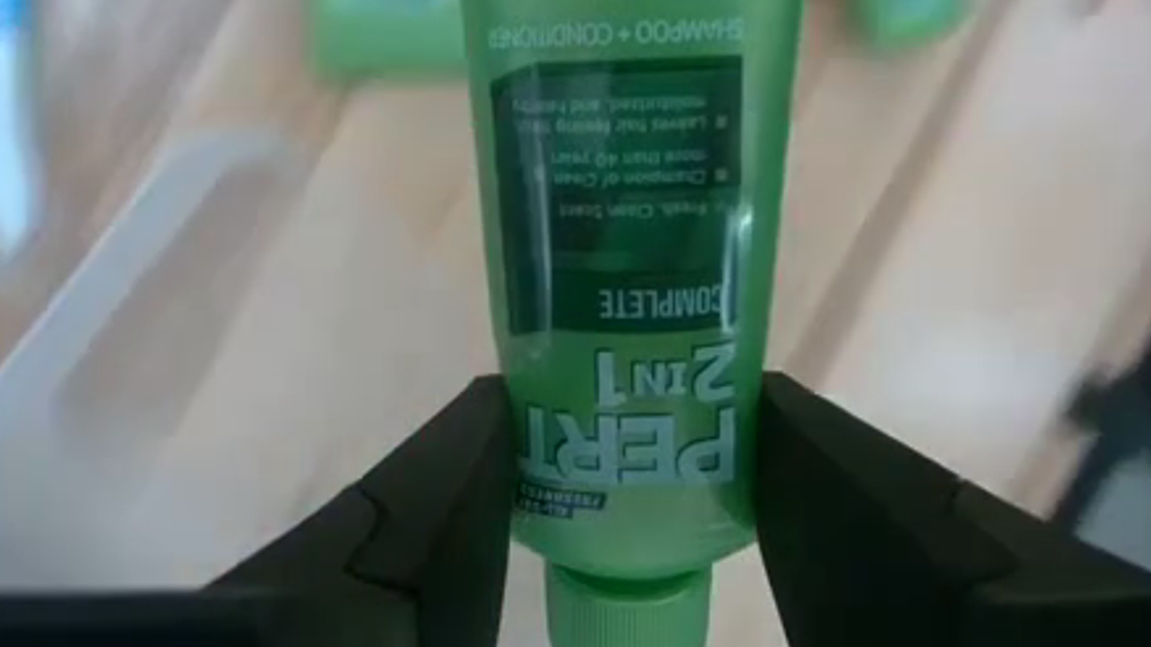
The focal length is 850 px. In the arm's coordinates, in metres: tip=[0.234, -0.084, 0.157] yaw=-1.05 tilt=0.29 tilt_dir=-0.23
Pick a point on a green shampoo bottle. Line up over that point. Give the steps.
Green shampoo bottle: at (618, 277)
Going straight down, the gripper lands at: (636, 393)
Error right in the image ≈ -0.009 m
Error up in the image ≈ 0.019 m
Image right, in the arm's axes = (cos(yaw), sin(yaw)) = (cos(-1.05), sin(-1.05)) = (0.498, -0.867)
Image up, in the arm's axes = (-sin(yaw), cos(yaw)) = (0.867, 0.498)
Move = error right × image right + error up × image up = -0.009 × (0.498, -0.867) + 0.019 × (0.867, 0.498) = (0.012, 0.017) m
New position = tip + move = (0.234, -0.084) + (0.012, 0.017) = (0.246, -0.067) m
Distance to move = √(0.012² + 0.017²) = 0.021 m
Lined up already (within 0.02 m)? 0.021 ≥ 0.02, so no
